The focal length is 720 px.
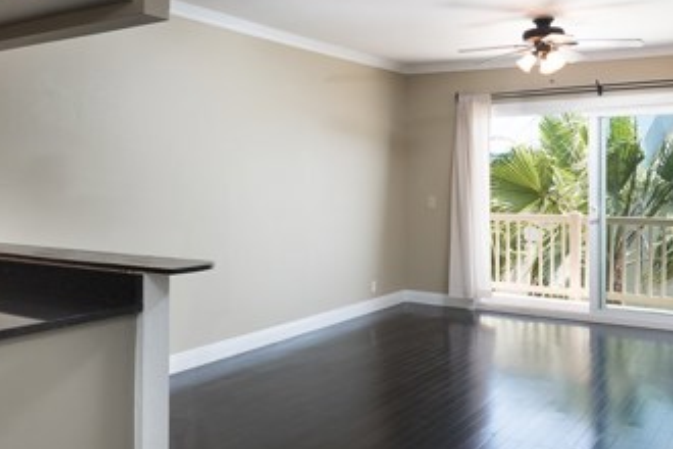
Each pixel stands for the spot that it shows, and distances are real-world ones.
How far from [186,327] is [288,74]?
7.44 ft

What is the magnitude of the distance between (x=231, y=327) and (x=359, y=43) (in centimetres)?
275

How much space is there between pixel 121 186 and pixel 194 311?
1069 mm

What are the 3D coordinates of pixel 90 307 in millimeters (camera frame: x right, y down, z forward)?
(-824, 276, 2346)

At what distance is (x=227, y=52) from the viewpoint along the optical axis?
204 inches

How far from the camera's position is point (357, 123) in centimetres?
691

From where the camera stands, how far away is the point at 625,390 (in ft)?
16.0

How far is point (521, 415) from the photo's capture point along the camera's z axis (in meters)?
4.30

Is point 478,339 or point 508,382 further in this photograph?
point 478,339

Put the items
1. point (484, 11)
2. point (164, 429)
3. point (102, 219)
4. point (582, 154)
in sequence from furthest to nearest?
point (582, 154) → point (484, 11) → point (102, 219) → point (164, 429)

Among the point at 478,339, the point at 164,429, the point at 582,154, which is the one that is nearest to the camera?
the point at 164,429

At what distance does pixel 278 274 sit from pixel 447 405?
191cm

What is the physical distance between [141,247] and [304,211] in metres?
1.89

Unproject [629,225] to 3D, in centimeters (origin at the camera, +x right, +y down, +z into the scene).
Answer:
(276, -1, 725)

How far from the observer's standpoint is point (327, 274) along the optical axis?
6.52 metres

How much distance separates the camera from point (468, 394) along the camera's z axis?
15.3 feet

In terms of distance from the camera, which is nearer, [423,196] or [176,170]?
[176,170]

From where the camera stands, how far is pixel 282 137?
5.82 m

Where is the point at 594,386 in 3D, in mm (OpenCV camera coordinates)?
(1638, 1033, 4941)

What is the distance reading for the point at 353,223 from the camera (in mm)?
6911

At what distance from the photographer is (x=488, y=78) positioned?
7.37 metres

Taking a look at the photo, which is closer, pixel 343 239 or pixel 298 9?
pixel 298 9

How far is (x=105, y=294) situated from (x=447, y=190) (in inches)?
222
